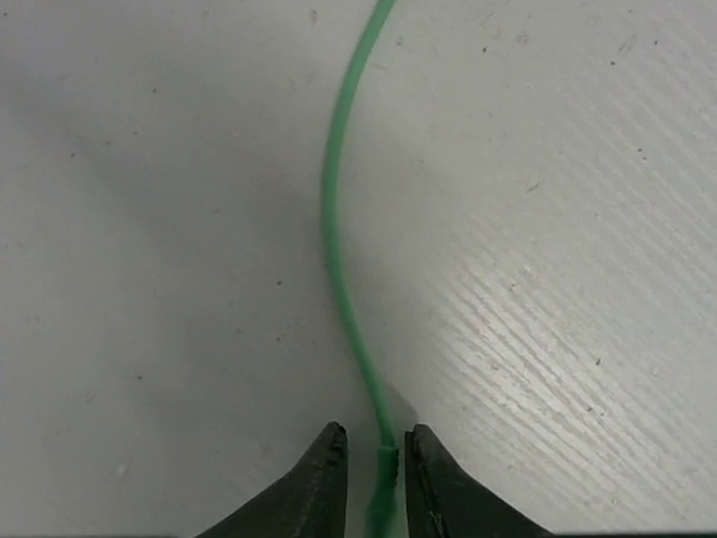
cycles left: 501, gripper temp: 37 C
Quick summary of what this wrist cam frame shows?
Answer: Two dark gripper fingers are positioned on either side of a thin green cable or cord lying on a speckled, pale grey surface.
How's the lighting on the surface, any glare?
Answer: Lighting is fairly dim overall, with a soft patch of glare on the right side of the surface.
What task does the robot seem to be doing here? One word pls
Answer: Grasping
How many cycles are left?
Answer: 501 cycles
